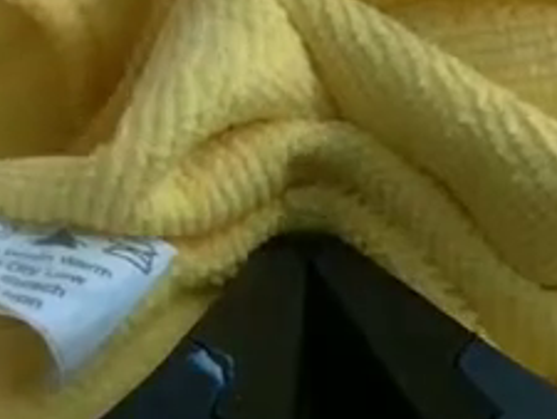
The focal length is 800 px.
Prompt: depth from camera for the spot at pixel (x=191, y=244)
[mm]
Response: roughly 92mm

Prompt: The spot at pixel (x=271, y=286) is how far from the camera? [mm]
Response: roughly 89mm

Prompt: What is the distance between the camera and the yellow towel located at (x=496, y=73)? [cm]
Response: roughly 9.0cm

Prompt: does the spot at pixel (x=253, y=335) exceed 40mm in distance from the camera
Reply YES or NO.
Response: YES

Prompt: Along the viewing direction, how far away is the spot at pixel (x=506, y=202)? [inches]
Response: roughly 3.4in

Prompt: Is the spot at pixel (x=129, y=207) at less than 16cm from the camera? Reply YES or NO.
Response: YES

